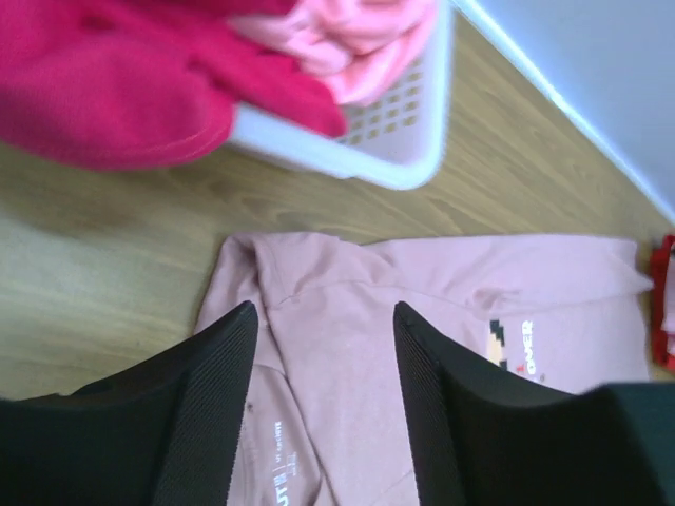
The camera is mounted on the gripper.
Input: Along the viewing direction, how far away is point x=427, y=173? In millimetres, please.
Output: 231
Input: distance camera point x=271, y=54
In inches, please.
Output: 7.0
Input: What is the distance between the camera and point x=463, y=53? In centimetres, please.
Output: 44.7
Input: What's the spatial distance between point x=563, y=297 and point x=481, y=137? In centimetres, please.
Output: 21.9
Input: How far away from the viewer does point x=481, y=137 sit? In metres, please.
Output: 0.444
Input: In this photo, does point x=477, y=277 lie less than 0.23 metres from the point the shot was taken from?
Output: No.
